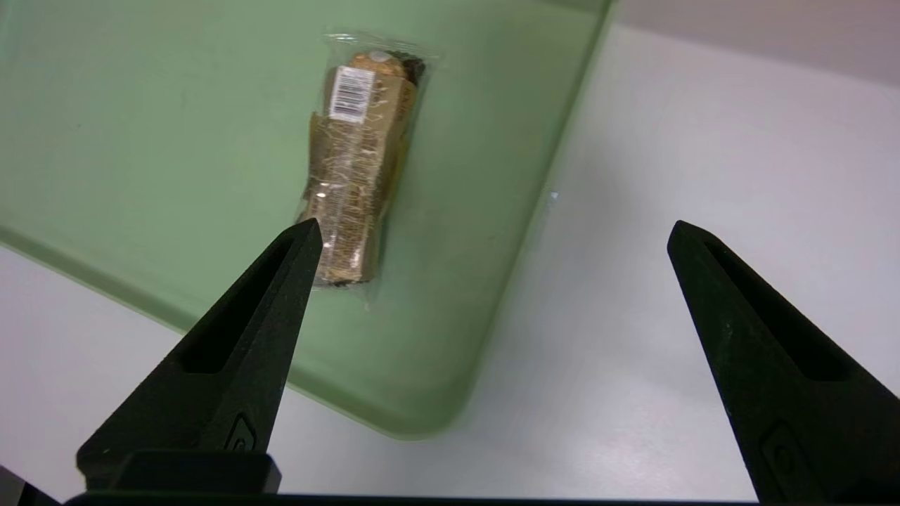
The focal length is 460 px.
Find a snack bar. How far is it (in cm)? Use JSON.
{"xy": [358, 169], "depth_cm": 21.1}
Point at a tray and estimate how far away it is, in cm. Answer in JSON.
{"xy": [141, 141], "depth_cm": 27.6}
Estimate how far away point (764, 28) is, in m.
0.205
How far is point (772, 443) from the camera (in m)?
0.076
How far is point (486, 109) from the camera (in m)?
0.230
